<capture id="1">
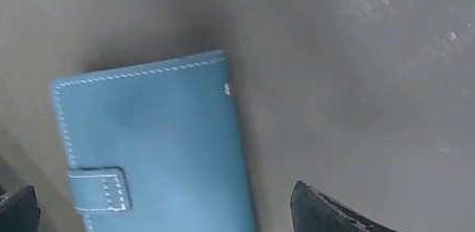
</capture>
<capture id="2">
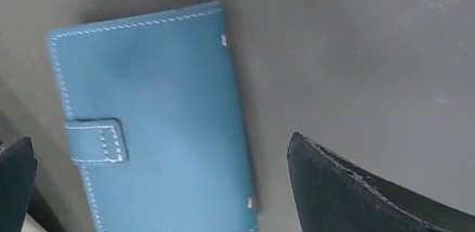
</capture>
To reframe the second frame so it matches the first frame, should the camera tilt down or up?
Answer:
up
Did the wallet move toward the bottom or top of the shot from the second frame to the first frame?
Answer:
bottom
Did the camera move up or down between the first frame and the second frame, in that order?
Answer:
down
